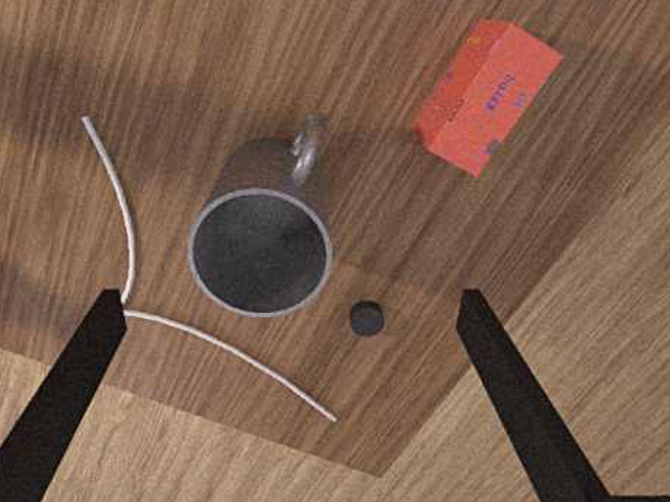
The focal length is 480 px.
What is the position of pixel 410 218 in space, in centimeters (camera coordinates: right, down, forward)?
(5.9, -2.5, 38.7)

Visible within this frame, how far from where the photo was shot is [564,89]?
13.73 inches

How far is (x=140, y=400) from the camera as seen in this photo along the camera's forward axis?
164.0cm

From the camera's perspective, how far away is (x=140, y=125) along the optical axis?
1.125 feet

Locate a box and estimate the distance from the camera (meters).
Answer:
(484, 93), 0.291 meters

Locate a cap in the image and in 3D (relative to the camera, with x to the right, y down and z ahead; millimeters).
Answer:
(366,317), at (26, 57, 411)

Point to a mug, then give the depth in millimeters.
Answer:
(265, 233), 382 millimeters

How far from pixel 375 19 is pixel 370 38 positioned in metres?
0.012

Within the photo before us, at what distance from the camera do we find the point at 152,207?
1.217 ft

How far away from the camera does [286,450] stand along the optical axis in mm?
1777

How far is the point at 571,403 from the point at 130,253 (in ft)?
5.741

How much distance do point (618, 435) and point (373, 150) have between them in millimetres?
1907

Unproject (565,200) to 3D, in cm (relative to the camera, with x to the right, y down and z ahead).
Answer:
(17.8, -3.9, 38.7)

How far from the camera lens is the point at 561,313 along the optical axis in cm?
155.6

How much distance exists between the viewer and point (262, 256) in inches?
13.74

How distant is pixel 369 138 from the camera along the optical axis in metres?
0.357

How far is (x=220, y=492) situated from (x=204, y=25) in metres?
1.933
